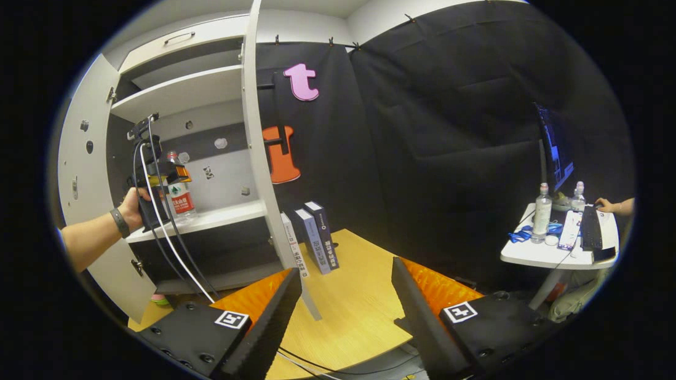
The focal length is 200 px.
- Guess how far pixel (395,248) is from the lens. (Unit: inches) Roughly is fine. Use a full sentence.
- Looking through the camera, pixel (395,248) is about 50in away.
- Checking: how far is pixel (253,183) from my camera right now (inches)? Roughly is fine. Use a full sentence.
- Pixel (253,183) sits 32in from the camera.
- How far back is pixel (401,186) relative to pixel (247,81), as seen by the camera (inches)? Roughly is fine. Use a full sentence.
- Seen from the camera, pixel (401,186) lies further off than pixel (247,81) by about 35in.
- What is the true 3D distance from pixel (375,246) to pixel (256,116) (inches)? Roughly is fine. Use a full sentence.
- The 3D distance between pixel (375,246) and pixel (256,116) comes to 35in.
- Where along the depth axis is pixel (256,116), counting from the camera (inches)? Roughly is fine. Use a full sentence.
- The z-distance from the camera to pixel (256,116) is 9in.
- Which one is more distant from the lens: pixel (211,120) or pixel (375,246)? Use a full sentence.
- Depth comparison of pixel (211,120) and pixel (375,246): the farther is pixel (375,246).
